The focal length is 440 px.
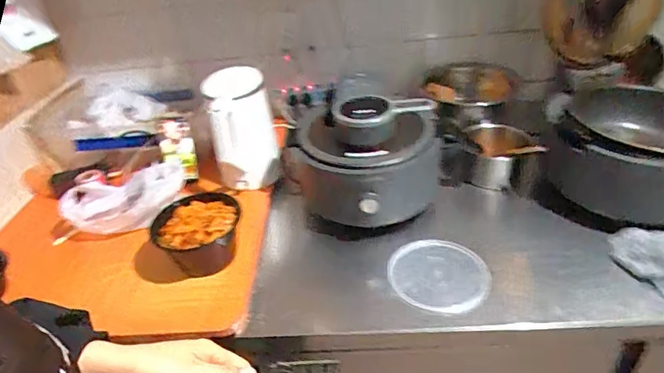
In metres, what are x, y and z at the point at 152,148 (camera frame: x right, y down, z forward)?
(-0.446, -0.095, 1.105)

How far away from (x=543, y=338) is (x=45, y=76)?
4.209 ft

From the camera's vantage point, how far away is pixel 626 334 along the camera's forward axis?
725 mm

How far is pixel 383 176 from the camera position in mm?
821

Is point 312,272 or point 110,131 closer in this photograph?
point 312,272

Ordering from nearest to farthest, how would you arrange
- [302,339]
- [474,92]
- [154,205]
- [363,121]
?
[302,339] < [363,121] < [154,205] < [474,92]

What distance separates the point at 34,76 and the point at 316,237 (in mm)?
836

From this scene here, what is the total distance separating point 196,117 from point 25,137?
422mm

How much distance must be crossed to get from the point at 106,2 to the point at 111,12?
0.032 meters

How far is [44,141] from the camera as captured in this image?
3.751 ft

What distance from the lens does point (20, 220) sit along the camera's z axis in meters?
1.120

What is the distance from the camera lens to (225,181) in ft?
3.479

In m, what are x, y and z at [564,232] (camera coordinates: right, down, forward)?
(0.483, 0.096, 0.925)

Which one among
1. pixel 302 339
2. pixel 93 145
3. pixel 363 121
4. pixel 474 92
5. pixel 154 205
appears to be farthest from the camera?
pixel 474 92

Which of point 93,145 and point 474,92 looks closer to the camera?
point 93,145

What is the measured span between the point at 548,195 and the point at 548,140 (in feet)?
0.403

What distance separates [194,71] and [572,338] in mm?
1140

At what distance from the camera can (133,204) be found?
999mm

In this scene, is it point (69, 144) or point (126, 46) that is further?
point (126, 46)

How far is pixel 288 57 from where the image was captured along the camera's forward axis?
1.276m

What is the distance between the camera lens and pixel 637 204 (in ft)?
2.760

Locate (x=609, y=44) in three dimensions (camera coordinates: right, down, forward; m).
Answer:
(0.641, -0.328, 1.026)

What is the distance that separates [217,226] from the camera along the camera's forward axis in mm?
837
